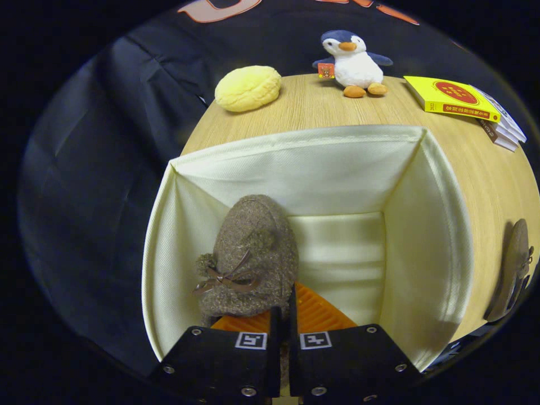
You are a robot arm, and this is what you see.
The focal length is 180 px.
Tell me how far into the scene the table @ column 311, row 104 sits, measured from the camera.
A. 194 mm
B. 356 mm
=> B
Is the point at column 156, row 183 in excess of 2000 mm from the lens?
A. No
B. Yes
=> A
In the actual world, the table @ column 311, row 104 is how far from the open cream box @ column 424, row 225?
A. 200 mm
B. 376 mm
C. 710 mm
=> B
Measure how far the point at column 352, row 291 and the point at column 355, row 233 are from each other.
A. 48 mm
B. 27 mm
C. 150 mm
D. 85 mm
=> D
